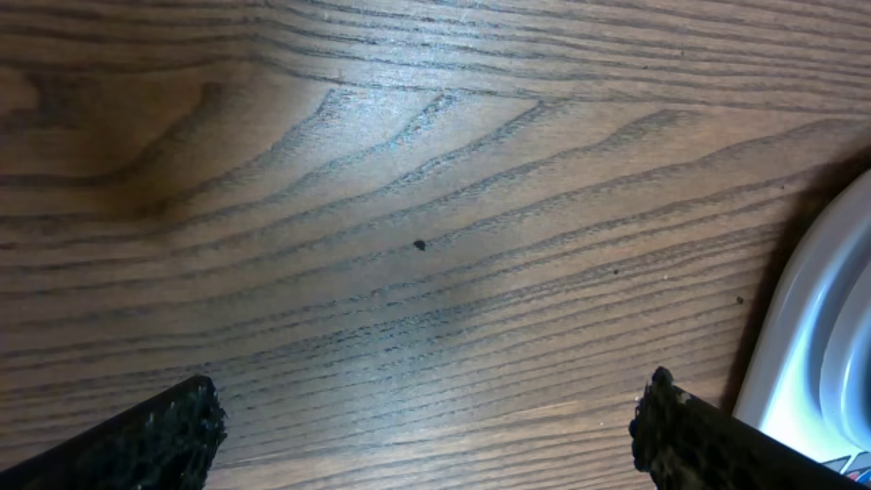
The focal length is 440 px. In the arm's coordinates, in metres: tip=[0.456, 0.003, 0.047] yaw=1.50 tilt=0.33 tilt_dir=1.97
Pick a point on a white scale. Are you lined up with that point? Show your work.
White scale: at (806, 389)
Going straight down, the gripper lands at: (386, 300)
Offset right in the image ≈ 0.190 m
Offset up in the image ≈ -0.061 m
Image right, in the arm's axes = (cos(yaw), sin(yaw)) = (cos(1.50), sin(1.50)) = (0.071, 0.997)
Image up, in the arm's axes = (-sin(yaw), cos(yaw)) = (-0.997, 0.071)
Move = offset right * image right + offset up * image up = 0.190 * (0.071, 0.997) + (-0.061) * (-0.997, 0.071) = (0.074, 0.185) m
New position = tip + move = (0.456, 0.003) + (0.074, 0.185) = (0.530, 0.188) m
Length of the move = sqrt(0.074^2 + 0.185^2) = 0.199 m
Lined up (within 0.02 m)? 0.199 >= 0.02, so no
